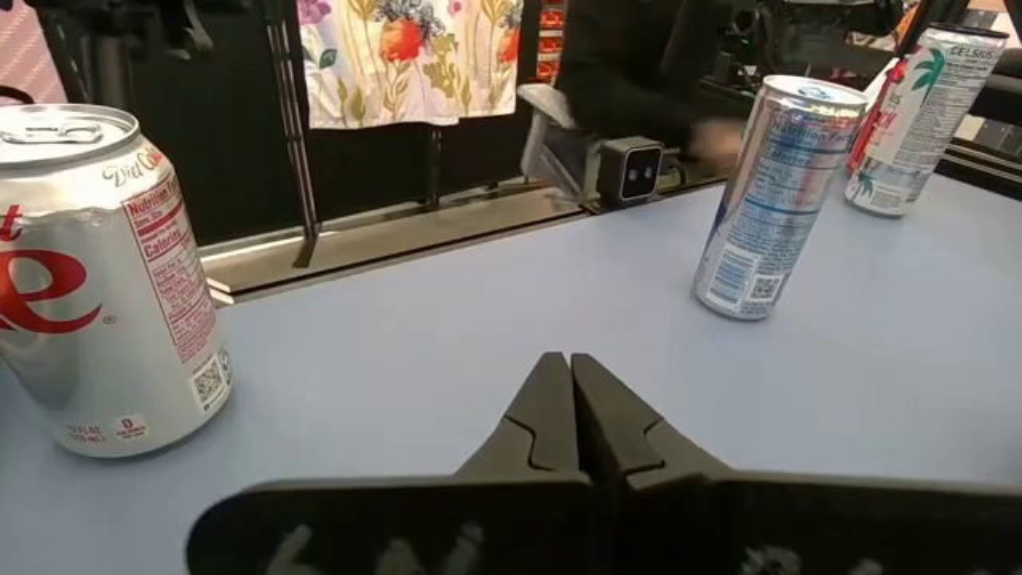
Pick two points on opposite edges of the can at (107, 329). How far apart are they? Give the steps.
Real size ≈ 12.8 cm
Edges: (43, 106), (142, 451)
Size in the image = √((142 − 43)² + (451 − 106)²) = 359 px
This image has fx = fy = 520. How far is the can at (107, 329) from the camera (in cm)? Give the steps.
Distance = focal length × real size / size in the image = 520 × 12.8 / 359 = 18.5 cm
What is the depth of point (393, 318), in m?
0.290
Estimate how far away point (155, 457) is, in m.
0.204
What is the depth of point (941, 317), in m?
0.346
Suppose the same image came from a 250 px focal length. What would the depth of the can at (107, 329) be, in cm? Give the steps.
Distance = focal length × real size / size in the image = 250 × 12.8 / 359 = 8.9 cm
